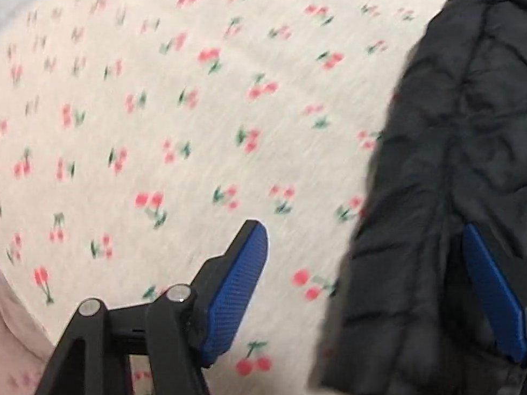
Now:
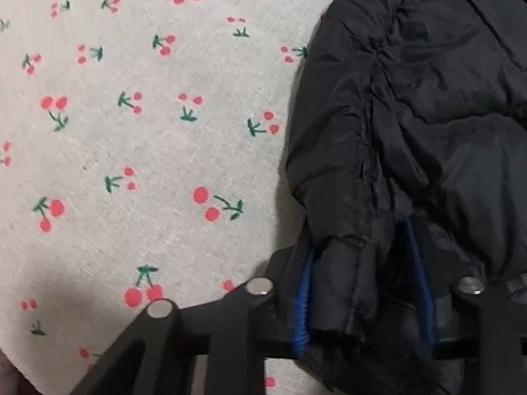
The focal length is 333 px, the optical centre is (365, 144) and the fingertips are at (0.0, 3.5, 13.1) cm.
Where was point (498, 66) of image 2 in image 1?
out of view
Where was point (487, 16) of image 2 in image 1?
out of view
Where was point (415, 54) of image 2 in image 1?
[483, 125]
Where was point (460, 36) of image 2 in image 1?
[523, 105]
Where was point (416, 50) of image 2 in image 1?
[484, 121]
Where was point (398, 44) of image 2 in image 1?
[466, 116]
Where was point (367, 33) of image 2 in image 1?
[438, 110]
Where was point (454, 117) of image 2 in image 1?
[522, 184]
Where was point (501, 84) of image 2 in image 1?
out of view
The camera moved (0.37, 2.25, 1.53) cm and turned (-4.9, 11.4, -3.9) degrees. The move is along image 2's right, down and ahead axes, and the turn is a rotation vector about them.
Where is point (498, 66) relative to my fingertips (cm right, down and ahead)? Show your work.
Same point in image 1: out of view, so can't triangulate
Depth: about 15.4 cm
Right of the camera: about 6.6 cm
Down from the camera: about -3.8 cm
From the fingertips = (right, down, depth) - fingertips = (6.6, -3.8, 15.4) - (0.0, 3.5, 13.1) = (6.6, -7.3, 2.3) cm
Is that point where the fingertips would close? no
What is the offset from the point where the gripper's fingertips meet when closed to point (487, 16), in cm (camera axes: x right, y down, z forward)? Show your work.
Same point in image 1: out of view, so can't triangulate
Depth: about 16.5 cm
Right of the camera: about 6.7 cm
Down from the camera: about -7.0 cm
From the fingertips = (right, down, depth) - fingertips = (6.7, -7.0, 16.5) - (0.0, 3.5, 13.1) = (6.7, -10.5, 3.4) cm
Is that point where the fingertips would close? no
